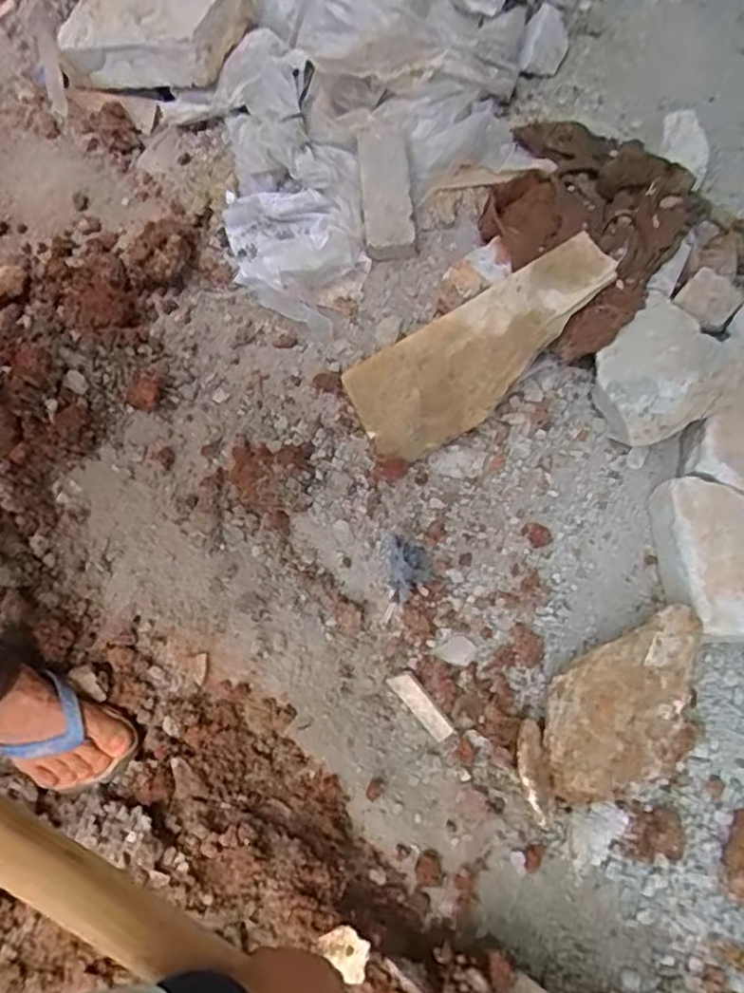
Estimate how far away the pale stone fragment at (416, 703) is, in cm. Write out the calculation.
Opposite edges: (395, 675), (449, 737)
Physical size ≈ 9.7 cm
Apparent size = √((449 − 395)² + (737 − 675)²) = 82 px
Focal length ≈ 650 px
Distance = focal length × physical size / apparent size = 650 × 9.7 / 82 = 76.9 cm
